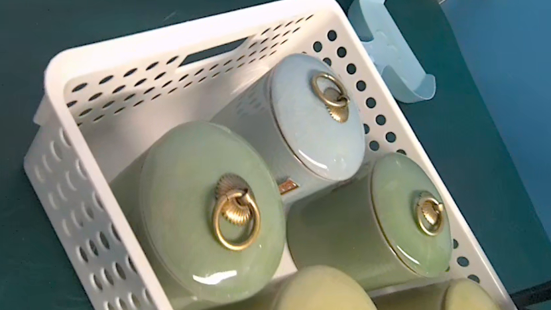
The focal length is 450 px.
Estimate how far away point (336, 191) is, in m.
0.279
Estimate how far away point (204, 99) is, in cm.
33.7
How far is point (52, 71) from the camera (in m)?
0.188
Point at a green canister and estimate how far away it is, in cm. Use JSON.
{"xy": [373, 228], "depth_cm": 25.6}
